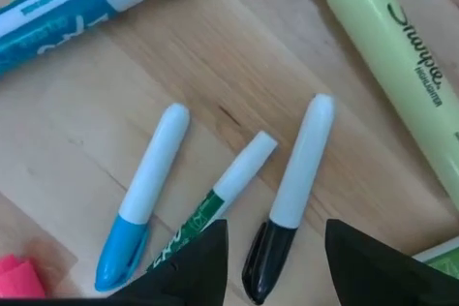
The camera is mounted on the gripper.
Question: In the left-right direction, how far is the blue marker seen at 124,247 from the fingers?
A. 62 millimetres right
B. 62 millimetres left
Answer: B

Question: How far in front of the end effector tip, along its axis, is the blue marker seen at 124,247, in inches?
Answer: 0.6 inches

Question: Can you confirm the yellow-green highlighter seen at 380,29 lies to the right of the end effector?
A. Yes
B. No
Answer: A

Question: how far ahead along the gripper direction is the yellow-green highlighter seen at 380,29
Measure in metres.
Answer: 0.011 metres

